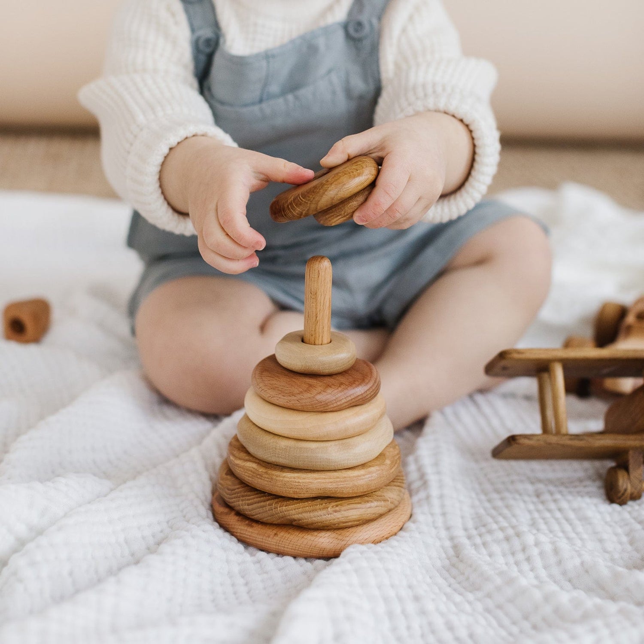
Distance of the spot at pixel (x=168, y=151) from camera < 31 centimeters?
No
Distance of the wooden peg from camera < 40 centimeters?
No
Distance of the spot at pixel (x=94, y=412) from camera < 160 centimeters?
Yes
Distance of the spot at pixel (x=153, y=356) from camera < 38 centimeters?
No
Distance of the spot at pixel (x=12, y=497) from camera < 100 centimeters?
Yes
